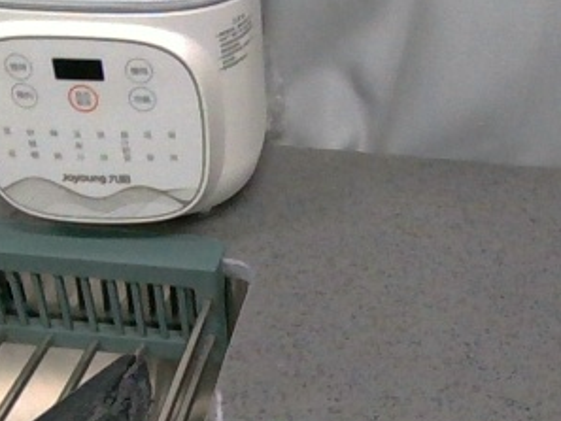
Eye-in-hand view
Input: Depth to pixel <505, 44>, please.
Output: 600 mm
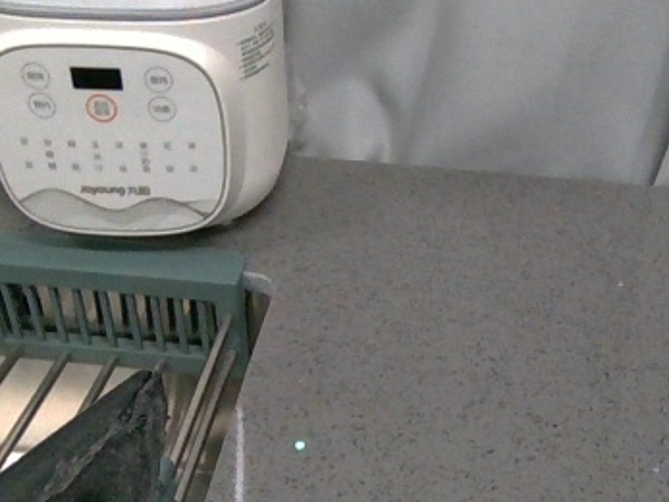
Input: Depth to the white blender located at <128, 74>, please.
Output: 475 mm
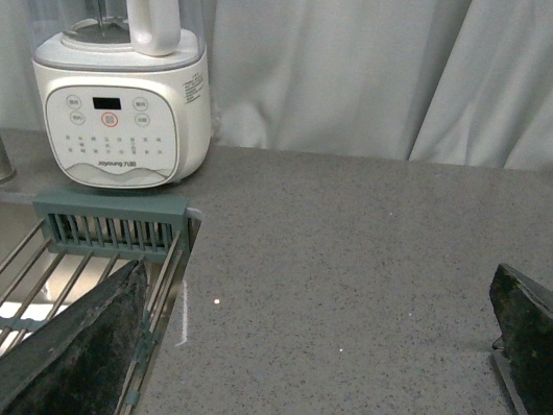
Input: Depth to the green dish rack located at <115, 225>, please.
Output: 542 mm
